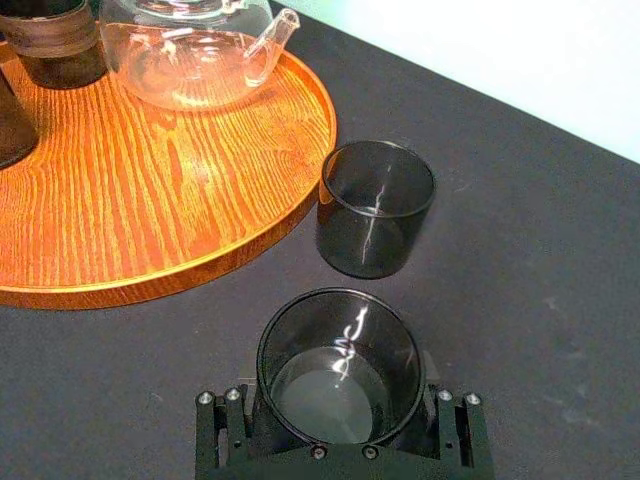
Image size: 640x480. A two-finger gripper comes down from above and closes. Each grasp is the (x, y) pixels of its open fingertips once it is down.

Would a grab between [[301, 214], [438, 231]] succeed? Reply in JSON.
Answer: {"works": true}

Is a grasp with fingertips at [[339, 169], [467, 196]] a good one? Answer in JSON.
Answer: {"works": false, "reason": "slips"}

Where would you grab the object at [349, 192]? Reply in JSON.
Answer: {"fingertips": [[302, 190], [440, 224]]}

